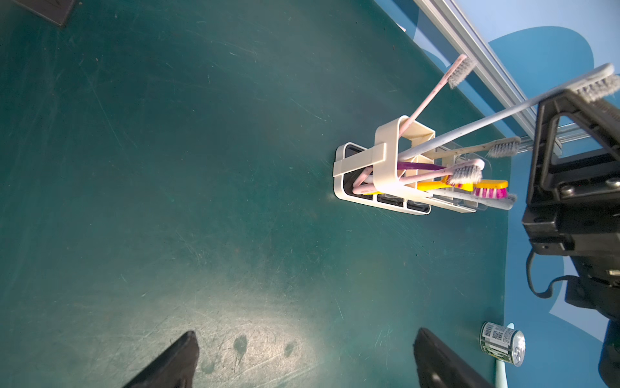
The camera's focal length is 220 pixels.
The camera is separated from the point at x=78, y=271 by 19.0 centimeters.
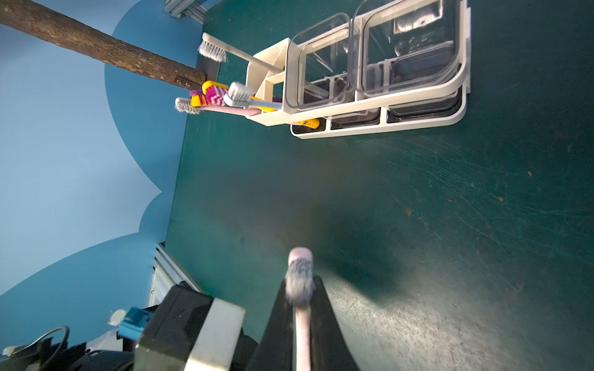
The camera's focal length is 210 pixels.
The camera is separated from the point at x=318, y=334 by 6.5 centimeters.
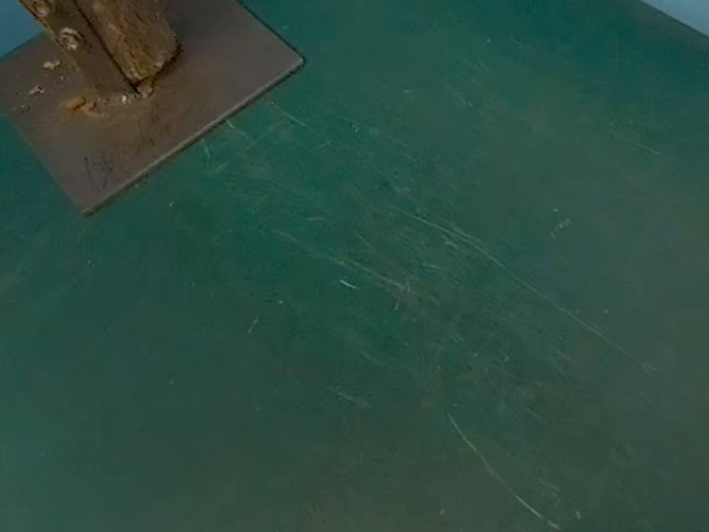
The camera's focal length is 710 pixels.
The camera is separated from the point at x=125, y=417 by 34.9 centimeters.
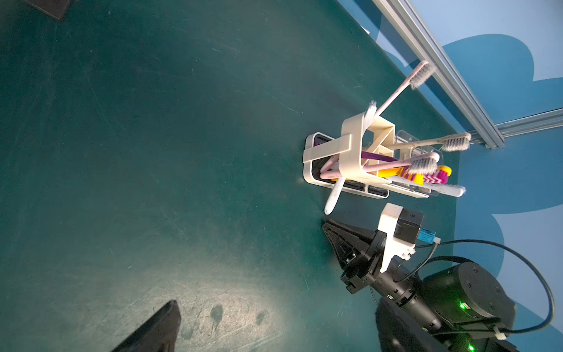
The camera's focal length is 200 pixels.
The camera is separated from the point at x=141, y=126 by 21.9 centimeters.
